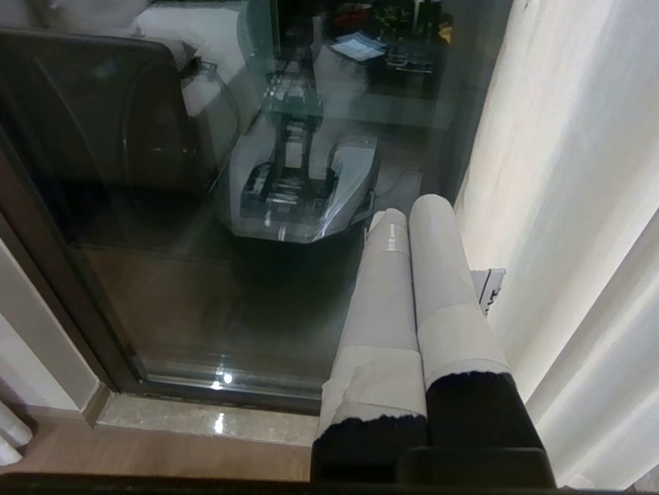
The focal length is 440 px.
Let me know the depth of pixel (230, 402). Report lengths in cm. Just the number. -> 118.8
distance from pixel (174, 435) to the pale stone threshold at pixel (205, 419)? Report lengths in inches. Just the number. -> 3.2
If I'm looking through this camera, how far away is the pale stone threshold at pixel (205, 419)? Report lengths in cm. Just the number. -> 117.5
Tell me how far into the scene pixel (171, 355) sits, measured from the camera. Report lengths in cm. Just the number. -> 113.7
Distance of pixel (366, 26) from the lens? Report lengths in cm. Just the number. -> 50.5
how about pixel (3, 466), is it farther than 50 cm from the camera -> Yes.
